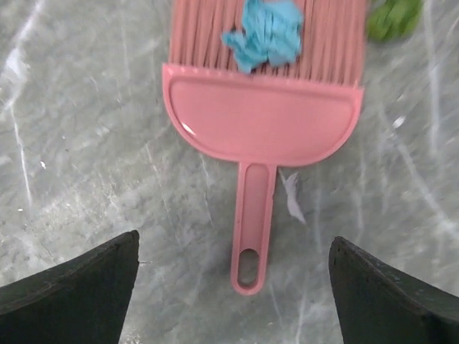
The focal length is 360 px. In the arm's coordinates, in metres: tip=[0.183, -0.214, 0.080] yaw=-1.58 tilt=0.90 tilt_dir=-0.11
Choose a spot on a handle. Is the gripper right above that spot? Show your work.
Handle: pixel (252, 218)
Spot straight below the gripper: (223, 229)
Gap right in the picture ≈ 0.017 m
Gap up in the picture ≈ 0.007 m
Picture right, in the arm's axes = (cos(yaw), sin(yaw)) = (cos(-1.58), sin(-1.58)) = (-0.009, -1.000)
Picture up, in the arm's axes = (-sin(yaw), cos(yaw)) = (1.000, -0.009)
Move = gap right × picture right + gap up × picture up = 0.017 × (-0.009, -1.000) + 0.007 × (1.000, -0.009) = (0.007, -0.017) m
New position = tip + move = (0.183, -0.214) + (0.007, -0.017) = (0.190, -0.231) m
Distance to move = √(0.007² + (-0.017)²) = 0.018 m
Lined up (within 0.02 m)? 0.018 < 0.02, so yes
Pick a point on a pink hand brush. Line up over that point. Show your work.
Pink hand brush: pixel (266, 119)
Spot straight below the gripper: (223, 229)
Gap right in the picture ≈ 0.025 m
Gap up in the picture ≈ 0.067 m
Picture right, in the arm's axes = (cos(yaw), sin(yaw)) = (cos(-1.58), sin(-1.58)) = (-0.009, -1.000)
Picture up, in the arm's axes = (-sin(yaw), cos(yaw)) = (1.000, -0.009)
Move = gap right × picture right + gap up × picture up = 0.025 × (-0.009, -1.000) + 0.067 × (1.000, -0.009) = (0.067, -0.026) m
New position = tip + move = (0.183, -0.214) + (0.067, -0.026) = (0.250, -0.240) m
Distance to move = √(0.067² + (-0.026)²) = 0.072 m
Lined up before moving (within 0.02 m)? 0.072 ≥ 0.02, so no
